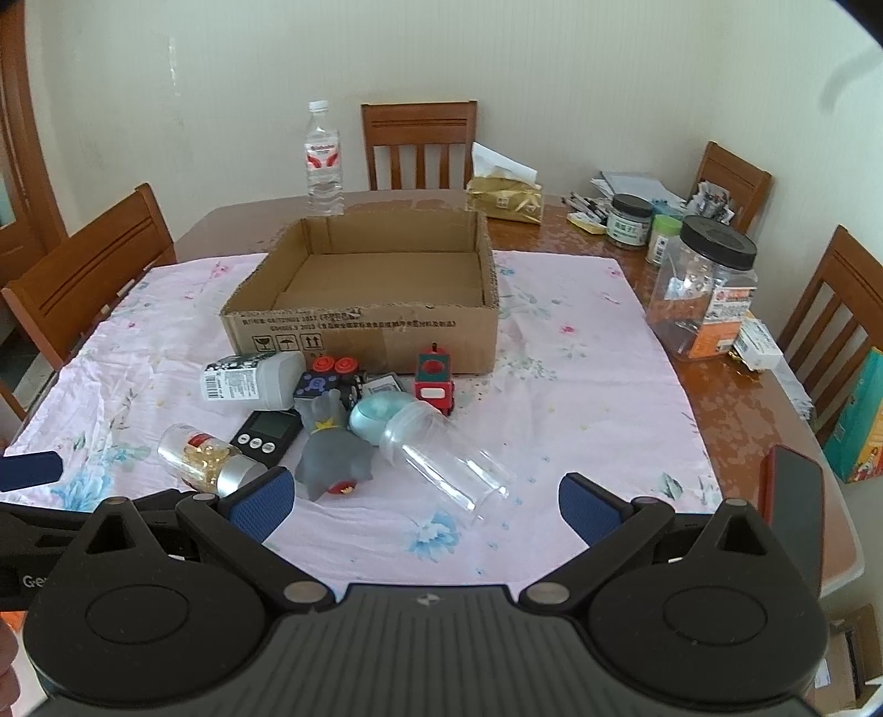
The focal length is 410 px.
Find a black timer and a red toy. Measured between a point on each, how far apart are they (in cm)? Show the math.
Black timer: pixel (268, 434), depth ≈ 32.6 cm
Red toy: pixel (434, 386), depth ≈ 31.4 cm
Difference across the image ≈ 14.4 cm
Depth difference = 32.6 - 31.4 = 1.2 cm
Total distance = √(difference across the image² + depth difference²) = √(14.4² + 1.2²) = 14.4 cm
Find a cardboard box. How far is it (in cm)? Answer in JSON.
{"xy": [372, 287], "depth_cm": 47.7}
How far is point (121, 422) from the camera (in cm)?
33.8
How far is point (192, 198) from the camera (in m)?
1.373
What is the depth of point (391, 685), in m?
0.038
